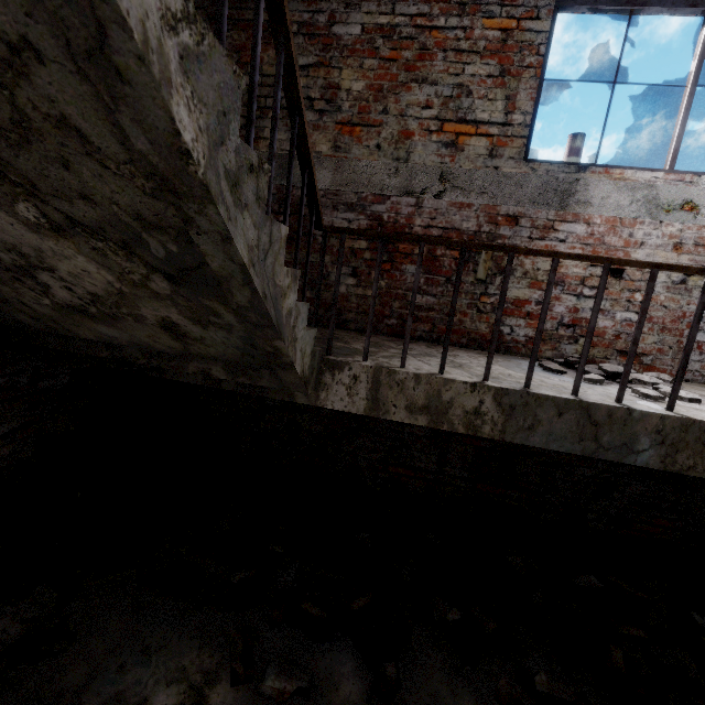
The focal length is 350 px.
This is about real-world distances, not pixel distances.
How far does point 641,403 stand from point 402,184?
2.68 m

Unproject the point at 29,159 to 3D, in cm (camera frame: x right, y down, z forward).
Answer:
(-87, -52, 95)

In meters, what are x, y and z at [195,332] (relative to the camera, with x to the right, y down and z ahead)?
(-0.79, -0.10, 1.77)

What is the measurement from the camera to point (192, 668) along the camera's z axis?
202 cm

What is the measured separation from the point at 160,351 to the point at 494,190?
3174 millimetres

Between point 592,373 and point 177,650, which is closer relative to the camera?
point 177,650

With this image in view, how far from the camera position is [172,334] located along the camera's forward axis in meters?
1.86

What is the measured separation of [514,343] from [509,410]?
65.9 inches

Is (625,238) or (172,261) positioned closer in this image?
(172,261)

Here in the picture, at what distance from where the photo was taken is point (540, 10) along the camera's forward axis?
306 centimetres

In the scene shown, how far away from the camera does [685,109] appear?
310 centimetres

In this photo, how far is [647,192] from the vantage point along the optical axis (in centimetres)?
314

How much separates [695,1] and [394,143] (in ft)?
8.82

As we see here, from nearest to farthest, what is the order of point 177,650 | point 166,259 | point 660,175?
point 166,259, point 177,650, point 660,175

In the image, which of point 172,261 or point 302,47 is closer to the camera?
point 172,261

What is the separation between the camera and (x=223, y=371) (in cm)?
210

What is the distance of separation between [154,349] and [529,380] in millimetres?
2265

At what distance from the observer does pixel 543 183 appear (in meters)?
3.26

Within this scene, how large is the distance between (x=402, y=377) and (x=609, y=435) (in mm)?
1204

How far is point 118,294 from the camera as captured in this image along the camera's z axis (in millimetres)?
1573

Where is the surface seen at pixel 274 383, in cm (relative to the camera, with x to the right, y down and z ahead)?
(-45, 18, 206)

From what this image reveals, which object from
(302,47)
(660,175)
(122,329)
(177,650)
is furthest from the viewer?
(302,47)

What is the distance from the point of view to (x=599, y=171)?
10.4 ft
